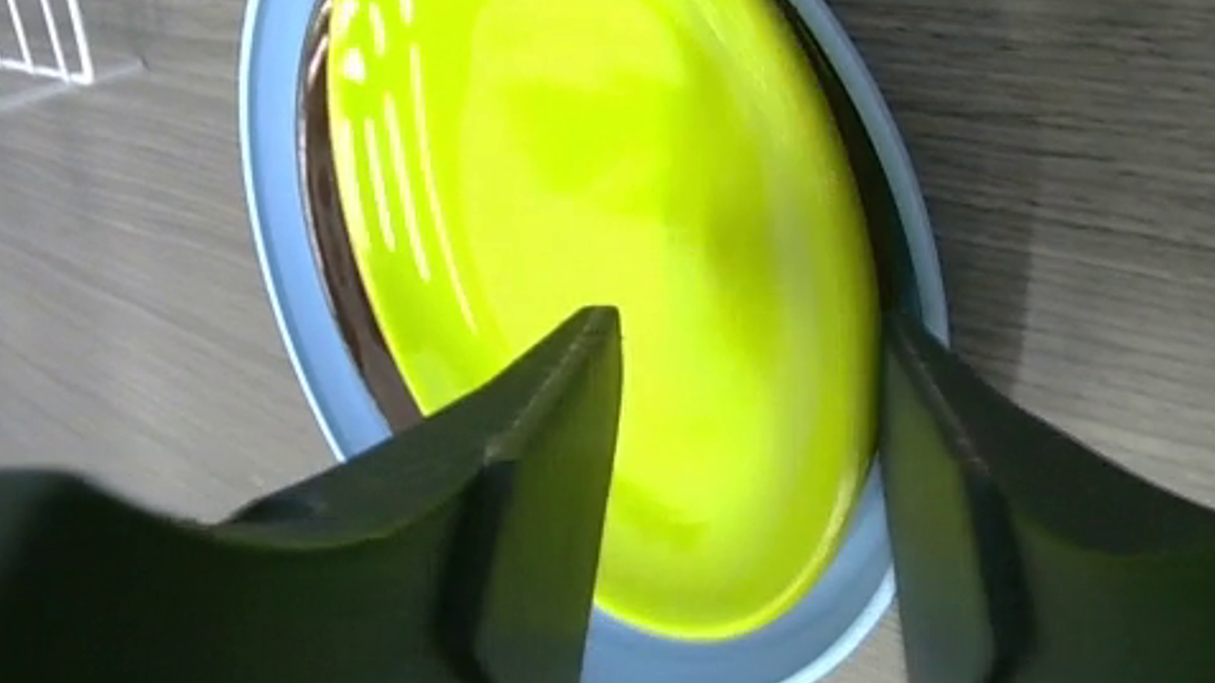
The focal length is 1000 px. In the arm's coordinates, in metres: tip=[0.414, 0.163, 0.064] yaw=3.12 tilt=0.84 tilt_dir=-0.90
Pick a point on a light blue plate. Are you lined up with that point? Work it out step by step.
Light blue plate: pixel (635, 671)
Where the gripper would land if lowered straight down: (774, 314)
Gap right in the picture ≈ -0.048 m
Gap up in the picture ≈ -0.102 m
Picture right, in the arm's axes = (cos(yaw), sin(yaw)) = (cos(3.12), sin(3.12)) = (-1.000, 0.022)
Picture up, in the arm's axes = (-sin(yaw), cos(yaw)) = (-0.022, -1.000)
Move = gap right × picture right + gap up × picture up = -0.048 × (-1.000, 0.022) + (-0.102) × (-0.022, -1.000) = (0.050, 0.101) m
New position = tip + move = (0.414, 0.163) + (0.050, 0.101) = (0.464, 0.264) m
Distance to move = √(0.050² + 0.101²) = 0.113 m
Lined up (within 0.02 m)? 0.113 ≥ 0.02, so no
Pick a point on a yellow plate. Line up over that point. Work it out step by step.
Yellow plate: pixel (584, 121)
Where the gripper would land if lowered straight down: (774, 314)
Gap right in the picture ≈ -0.045 m
Gap up in the picture ≈ 0.025 m
Picture right, in the arm's axes = (cos(yaw), sin(yaw)) = (cos(3.12), sin(3.12)) = (-1.000, 0.022)
Picture up, in the arm's axes = (-sin(yaw), cos(yaw)) = (-0.022, -1.000)
Move = gap right × picture right + gap up × picture up = -0.045 × (-1.000, 0.022) + 0.025 × (-0.022, -1.000) = (0.044, -0.026) m
New position = tip + move = (0.414, 0.163) + (0.044, -0.026) = (0.458, 0.137) m
Distance to move = √(0.044² + (-0.026)²) = 0.051 m
Already lined up (within 0.02 m)? 0.051 ≥ 0.02, so no
